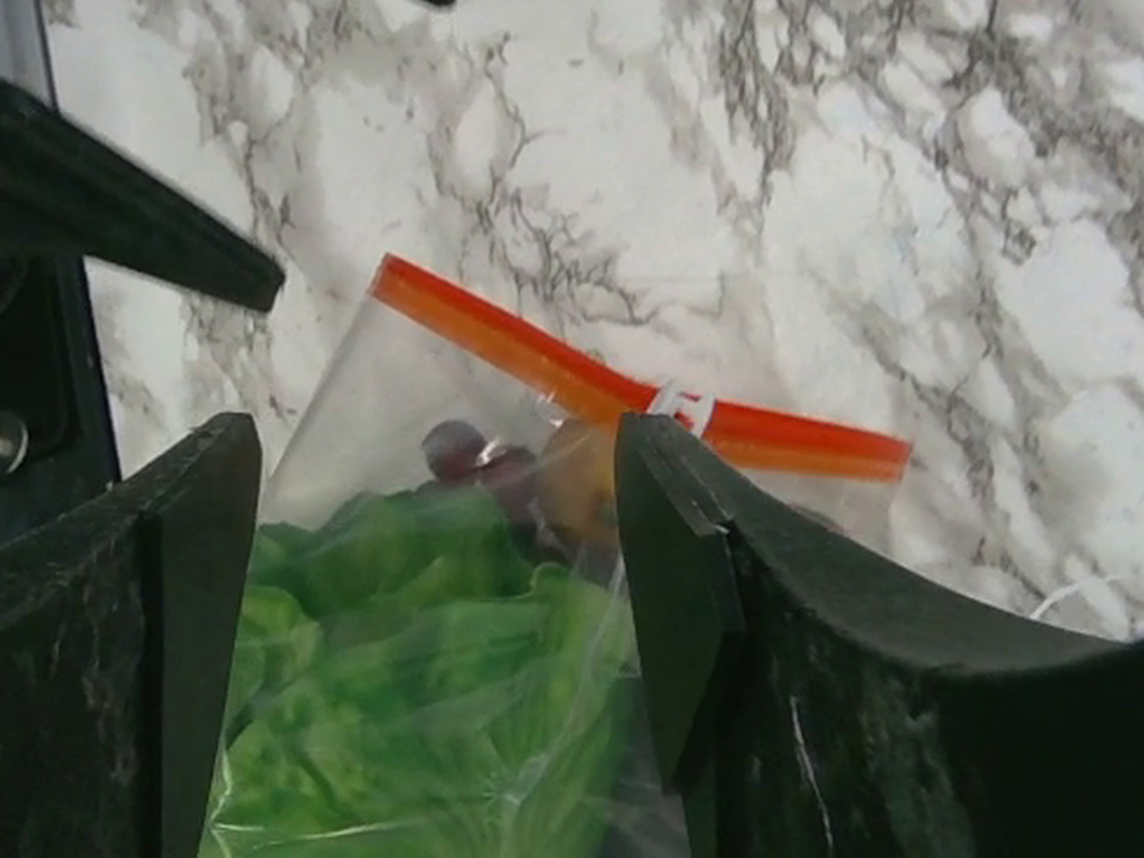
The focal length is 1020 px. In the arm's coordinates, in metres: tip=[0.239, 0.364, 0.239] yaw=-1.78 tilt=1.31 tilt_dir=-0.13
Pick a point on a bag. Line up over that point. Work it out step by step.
Bag: pixel (432, 711)
Spot straight below the gripper: (644, 616)
Offset right in the picture ≈ -0.031 m
Offset up in the picture ≈ -0.034 m
Picture right, in the arm's axes = (cos(yaw), sin(yaw)) = (cos(-1.78), sin(-1.78)) = (-0.208, -0.978)
Picture up, in the arm's axes = (-sin(yaw), cos(yaw)) = (0.978, -0.208)
Move = offset right * picture right + offset up * picture up = -0.031 * (-0.208, -0.978) + (-0.034) * (0.978, -0.208) = (-0.027, 0.037) m
Goal = tip + move = (0.239, 0.364) + (-0.027, 0.037) = (0.212, 0.401) m
Distance to move = sqrt((-0.027)^2 + 0.037^2) = 0.046 m
Lined up already (within 0.02 m)? 0.046 >= 0.02, so no
